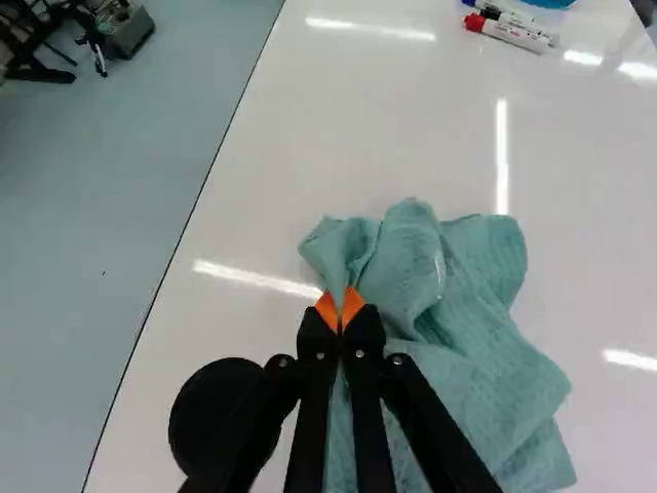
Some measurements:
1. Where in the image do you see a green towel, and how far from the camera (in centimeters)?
[472, 348], 19 centimetres
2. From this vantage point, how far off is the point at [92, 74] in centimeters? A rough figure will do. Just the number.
146
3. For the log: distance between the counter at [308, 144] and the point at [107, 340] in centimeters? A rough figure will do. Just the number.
117
